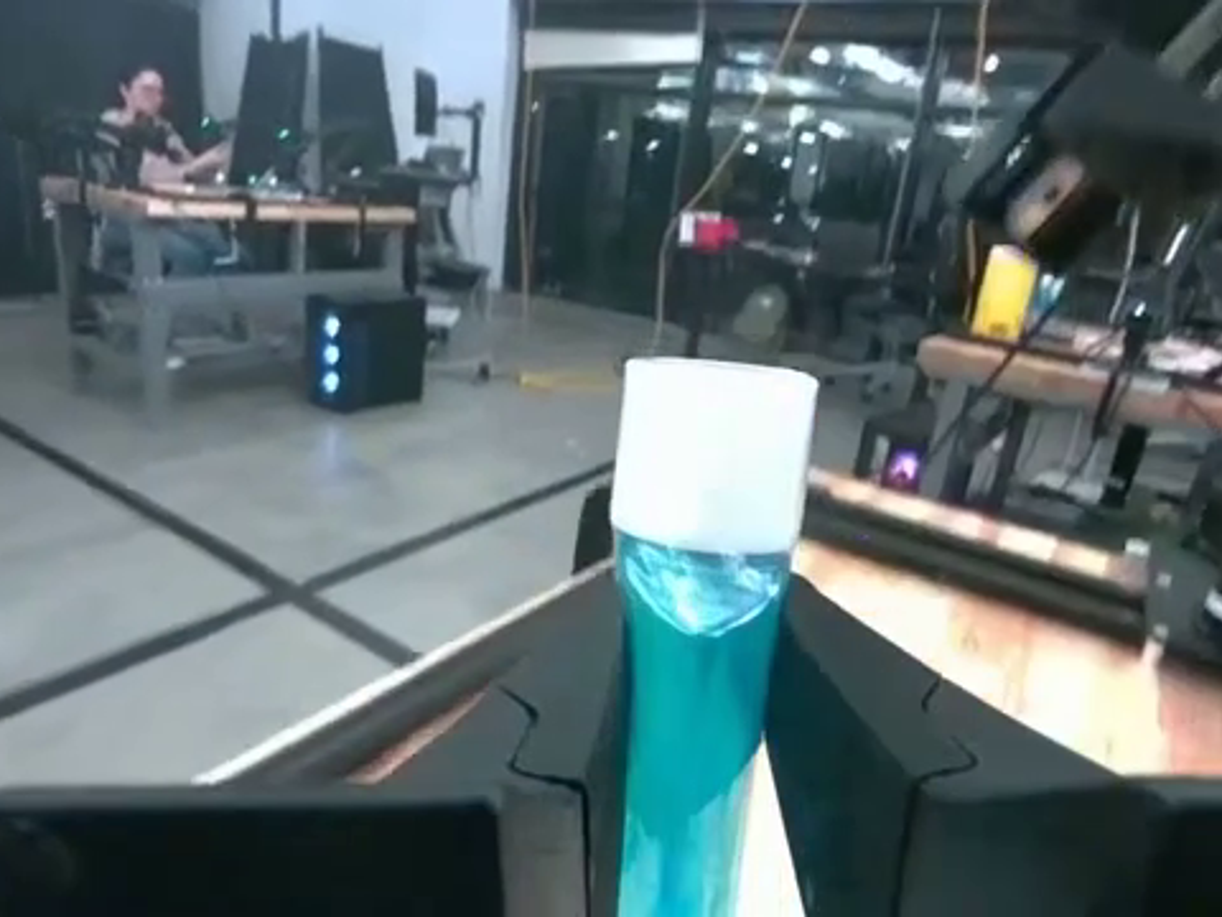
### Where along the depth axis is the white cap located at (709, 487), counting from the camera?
Approximately 0.088 m.

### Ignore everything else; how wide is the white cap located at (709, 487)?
Approximately 0.021 m.

